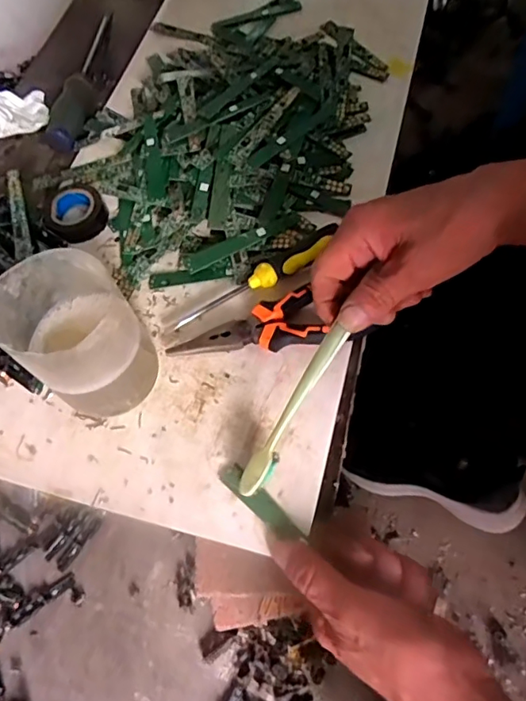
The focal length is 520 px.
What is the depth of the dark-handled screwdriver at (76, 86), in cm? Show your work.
Opposite edges: (112, 14), (46, 142)
Real span parallel to the image plane ≈ 15.3 cm
Apparent span = √((112 − 46)² + (142 − 14)²) = 144 px
Distance from the camera = focal length × real span ÷ apparent span = 520 × 15.3 ÷ 144 = 55.2 cm
